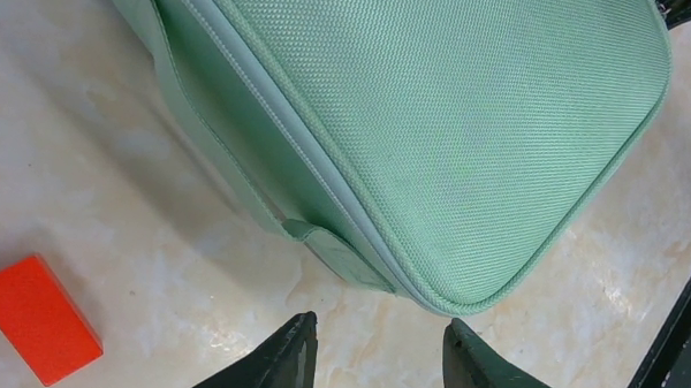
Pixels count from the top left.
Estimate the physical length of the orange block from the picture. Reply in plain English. Roughly 2 in at its longest.
